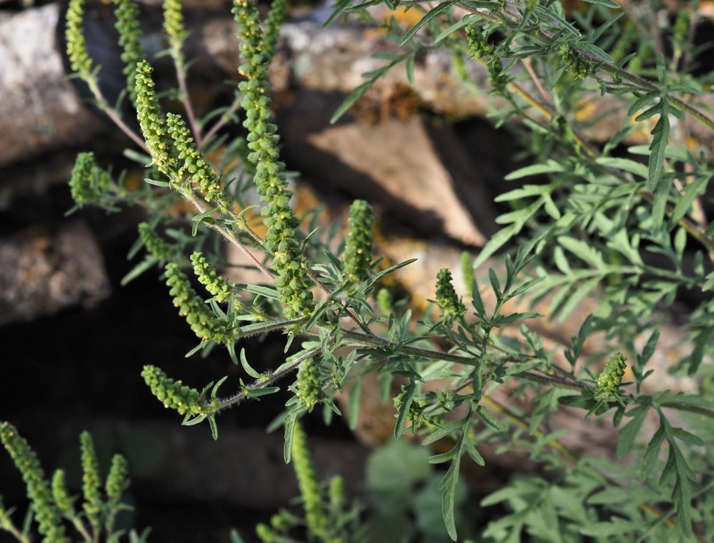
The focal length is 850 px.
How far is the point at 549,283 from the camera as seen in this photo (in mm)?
2603

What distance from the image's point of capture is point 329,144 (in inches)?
164

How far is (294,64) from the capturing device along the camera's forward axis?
13.1ft

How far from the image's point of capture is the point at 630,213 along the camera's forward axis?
122 inches

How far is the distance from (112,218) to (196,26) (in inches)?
40.2

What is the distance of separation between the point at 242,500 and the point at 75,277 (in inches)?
60.5

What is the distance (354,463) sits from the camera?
4571 millimetres

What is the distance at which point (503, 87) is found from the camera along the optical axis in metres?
2.03

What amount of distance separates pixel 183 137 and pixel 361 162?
9.20 feet

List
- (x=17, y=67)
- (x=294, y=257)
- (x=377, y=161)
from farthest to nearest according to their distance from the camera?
(x=377, y=161), (x=17, y=67), (x=294, y=257)

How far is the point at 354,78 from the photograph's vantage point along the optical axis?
397cm

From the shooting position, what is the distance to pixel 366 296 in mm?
1621

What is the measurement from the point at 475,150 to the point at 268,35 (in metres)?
2.53

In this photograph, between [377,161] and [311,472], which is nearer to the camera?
[311,472]

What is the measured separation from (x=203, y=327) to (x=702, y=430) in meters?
1.76

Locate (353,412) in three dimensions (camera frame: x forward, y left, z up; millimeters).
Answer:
(2585, 10, -427)

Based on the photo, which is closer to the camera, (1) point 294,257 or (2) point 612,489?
(1) point 294,257

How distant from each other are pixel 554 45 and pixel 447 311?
1.82 feet

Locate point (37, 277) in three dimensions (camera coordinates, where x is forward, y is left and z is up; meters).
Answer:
(3.93, 1.49, -0.03)

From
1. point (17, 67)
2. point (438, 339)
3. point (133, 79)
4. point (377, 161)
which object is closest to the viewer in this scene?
point (133, 79)

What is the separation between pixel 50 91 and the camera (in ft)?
11.4

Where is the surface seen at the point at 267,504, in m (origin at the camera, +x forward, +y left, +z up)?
(4.56, 0.48, -1.24)
